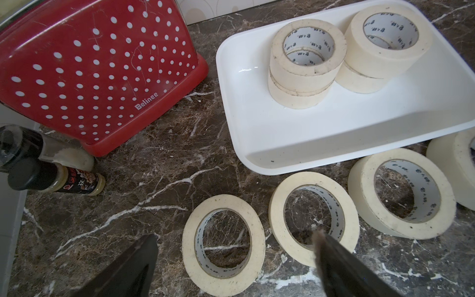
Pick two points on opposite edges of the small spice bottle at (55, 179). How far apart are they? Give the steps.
True size ≈ 3.8 cm
Edges: (55, 191), (57, 163)
Apparent size = √((57 − 55)² + (191 − 163)²) = 28 px
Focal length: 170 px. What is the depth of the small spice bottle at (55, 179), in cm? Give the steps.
Distance = focal length × true size ÷ apparent size = 170 × 3.8 ÷ 28 = 23.1 cm
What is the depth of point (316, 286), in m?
0.23
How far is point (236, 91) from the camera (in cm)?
33.9
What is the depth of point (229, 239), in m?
0.26
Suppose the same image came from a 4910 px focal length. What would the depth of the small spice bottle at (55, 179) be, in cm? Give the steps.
Distance = focal length × true size ÷ apparent size = 4910 × 3.8 ÷ 28 = 666.4 cm
